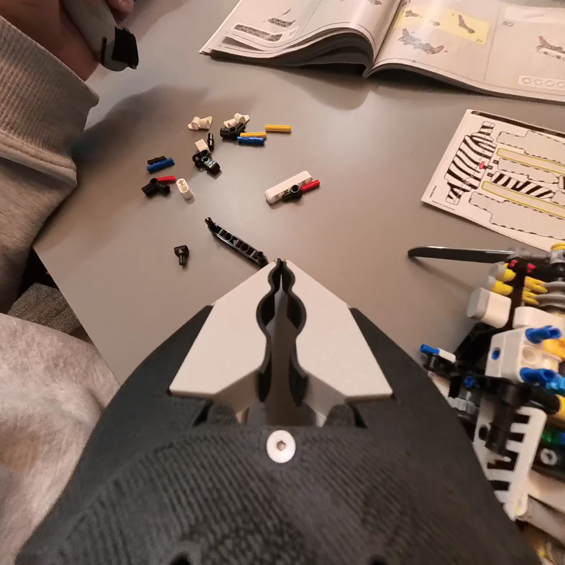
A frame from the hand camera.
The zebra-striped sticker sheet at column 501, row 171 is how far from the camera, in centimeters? About 17.4 cm.
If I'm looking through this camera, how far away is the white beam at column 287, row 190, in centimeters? Looks like 18.3 cm.
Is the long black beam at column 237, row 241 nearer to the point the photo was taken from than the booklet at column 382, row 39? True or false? True
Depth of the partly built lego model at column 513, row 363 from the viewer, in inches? The camera is 3.5 in from the partly built lego model at column 513, row 363.
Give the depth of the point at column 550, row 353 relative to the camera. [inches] The camera is 3.5 in from the point at column 550, row 353.
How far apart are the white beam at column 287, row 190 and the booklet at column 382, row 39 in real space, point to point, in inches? Straight line: 6.9 in.
